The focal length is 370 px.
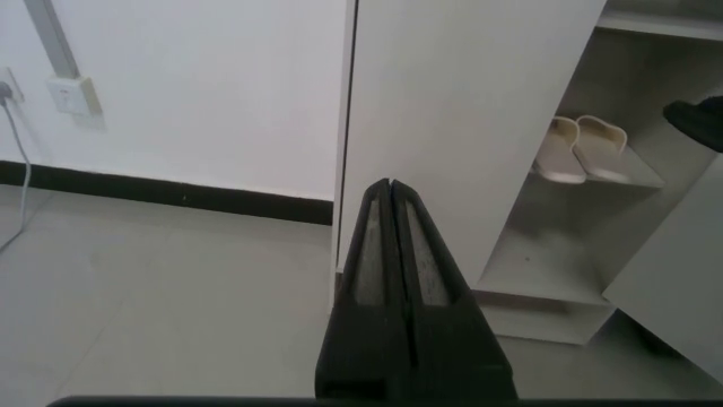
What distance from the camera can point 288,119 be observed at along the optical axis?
2.764 feet

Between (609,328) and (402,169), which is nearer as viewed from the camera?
(402,169)

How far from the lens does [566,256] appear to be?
0.80 meters

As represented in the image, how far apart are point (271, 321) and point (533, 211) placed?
2.158ft

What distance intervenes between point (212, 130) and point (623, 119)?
889 mm

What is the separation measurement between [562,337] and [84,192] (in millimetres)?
1255

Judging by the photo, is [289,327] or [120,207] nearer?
[289,327]

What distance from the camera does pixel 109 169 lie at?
96.8 centimetres

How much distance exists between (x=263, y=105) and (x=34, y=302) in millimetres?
634

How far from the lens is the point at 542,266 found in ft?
2.53

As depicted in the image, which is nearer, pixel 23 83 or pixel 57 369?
pixel 57 369

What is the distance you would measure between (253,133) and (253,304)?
0.39 metres

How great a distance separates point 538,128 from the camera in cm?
49.6

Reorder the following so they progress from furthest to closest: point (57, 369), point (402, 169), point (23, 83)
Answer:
point (23, 83), point (57, 369), point (402, 169)

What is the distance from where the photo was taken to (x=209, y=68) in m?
0.79

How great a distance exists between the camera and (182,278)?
852 mm

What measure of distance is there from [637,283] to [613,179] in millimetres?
212

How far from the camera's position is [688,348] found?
2.064ft

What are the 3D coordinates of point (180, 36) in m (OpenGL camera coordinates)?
(-0.364, 0.347, -0.752)

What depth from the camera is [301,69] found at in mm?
771

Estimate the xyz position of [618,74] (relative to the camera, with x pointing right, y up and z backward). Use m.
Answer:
(0.512, 0.265, -0.735)

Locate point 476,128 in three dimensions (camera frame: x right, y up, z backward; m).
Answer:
(0.156, 0.107, -0.501)

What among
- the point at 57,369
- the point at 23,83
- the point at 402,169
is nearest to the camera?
the point at 402,169
